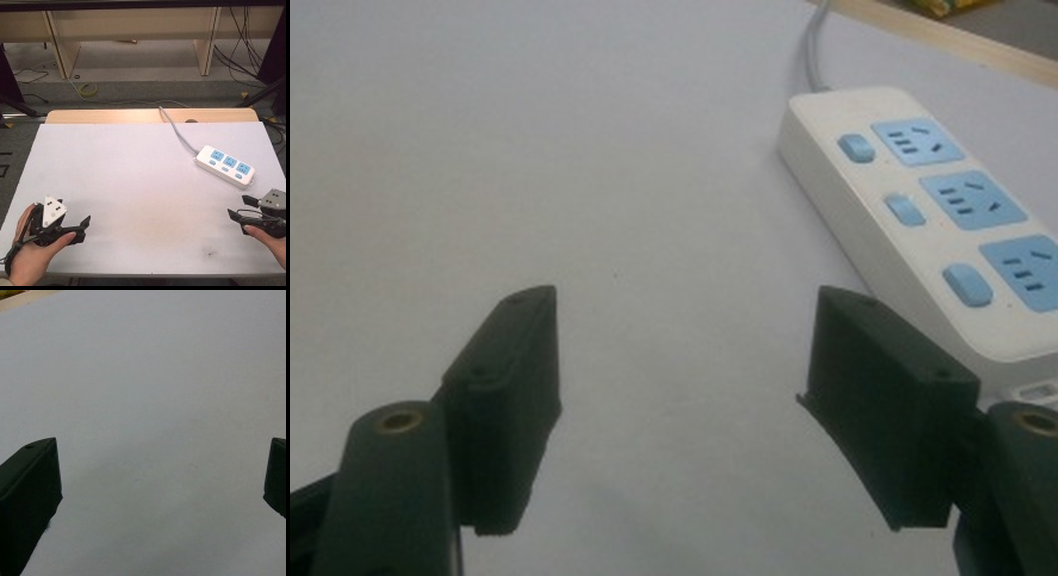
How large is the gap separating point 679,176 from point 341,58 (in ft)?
0.763

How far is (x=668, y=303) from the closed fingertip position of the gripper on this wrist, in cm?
10.6

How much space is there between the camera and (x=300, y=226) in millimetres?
224

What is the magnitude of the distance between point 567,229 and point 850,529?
164 millimetres

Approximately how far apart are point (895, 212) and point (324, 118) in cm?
29.6

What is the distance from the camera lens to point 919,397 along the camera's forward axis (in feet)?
0.238

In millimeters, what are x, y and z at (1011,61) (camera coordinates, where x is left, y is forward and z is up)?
(-259, 417, 175)

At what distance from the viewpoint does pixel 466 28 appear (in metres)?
0.348

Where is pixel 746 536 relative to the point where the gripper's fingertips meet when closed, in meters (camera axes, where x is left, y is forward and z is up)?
(-0.022, 0.053, -0.072)

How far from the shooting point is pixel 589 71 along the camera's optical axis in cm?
32.6

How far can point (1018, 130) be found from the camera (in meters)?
0.323

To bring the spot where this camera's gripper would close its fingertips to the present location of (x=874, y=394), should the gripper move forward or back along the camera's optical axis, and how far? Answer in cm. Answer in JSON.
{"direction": "back", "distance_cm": 3.0}

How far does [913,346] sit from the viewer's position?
0.264 ft

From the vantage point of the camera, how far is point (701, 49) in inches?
13.90

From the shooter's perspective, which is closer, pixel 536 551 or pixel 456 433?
pixel 456 433

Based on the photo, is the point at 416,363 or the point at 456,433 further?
the point at 416,363

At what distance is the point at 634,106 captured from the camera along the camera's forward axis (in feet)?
1.001

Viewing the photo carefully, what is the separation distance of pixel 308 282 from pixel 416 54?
18.7 centimetres

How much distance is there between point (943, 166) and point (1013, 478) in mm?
216

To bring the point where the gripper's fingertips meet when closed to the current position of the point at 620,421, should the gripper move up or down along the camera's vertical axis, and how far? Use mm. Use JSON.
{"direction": "down", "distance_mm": 41}

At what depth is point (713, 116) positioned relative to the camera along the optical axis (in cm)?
30.5

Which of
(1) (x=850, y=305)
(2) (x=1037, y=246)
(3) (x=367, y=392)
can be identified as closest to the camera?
(1) (x=850, y=305)

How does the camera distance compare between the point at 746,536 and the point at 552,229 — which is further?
the point at 552,229

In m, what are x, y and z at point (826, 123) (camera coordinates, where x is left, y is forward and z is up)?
(-0.074, 0.260, 0.081)

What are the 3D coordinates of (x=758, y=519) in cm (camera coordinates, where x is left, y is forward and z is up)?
(-2.7, 16.9, -7.4)

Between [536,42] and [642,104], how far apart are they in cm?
9.9

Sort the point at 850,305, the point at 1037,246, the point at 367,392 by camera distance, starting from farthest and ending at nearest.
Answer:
the point at 1037,246 → the point at 367,392 → the point at 850,305
